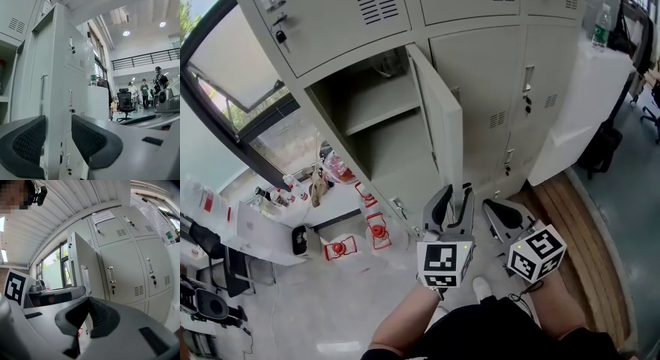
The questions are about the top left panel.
[request] What's the depth to the door at (51, 72)? No need to be exact. Say it as you would aloud.
[reply] ten centimetres
[request] What's the depth to pixel (129, 35)? No need to be exact. Say it as you would aloud.
[reply] five hundred sixty-five centimetres
[request] What's the depth to pixel (83, 73)? No need to be exact. Say it as you would aloud.
[reply] seventy-four centimetres
[request] What's the depth to pixel (30, 15)? No need to be exact. Say it as you would aloud.
[reply] twenty-four centimetres
[request] What's the depth to pixel (65, 80)? No need to be exact. Say it as you would aloud.
[reply] fifty centimetres
[request] What's the depth to pixel (110, 101)? No need to be exact. Say it as you would aloud.
[reply] two hundred seventy-seven centimetres
[request] Between pixel (100, 93) and pixel (55, 38), what's closest to the camera?
[reply] pixel (55, 38)
